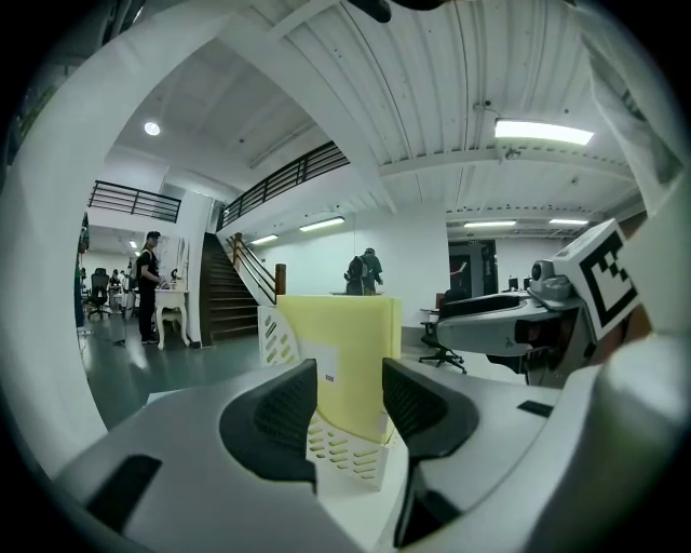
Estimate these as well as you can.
Input: Point x=313, y=232 or point x=389, y=228, which one's closer?
Output: Point x=389, y=228 is closest.
Input: The staircase at x=221, y=297 or point x=315, y=211, which one's closer?
Output: The staircase at x=221, y=297 is closest.
Input: What is the depth value of point x=401, y=259?
Output: Roughly 315 centimeters from the viewpoint.
Input: What is the distance between the camera and point x=481, y=198?
Output: It's about 249 centimeters away.
Input: From this vantage point, how far off is point x=427, y=294?
Output: About 289 centimeters.
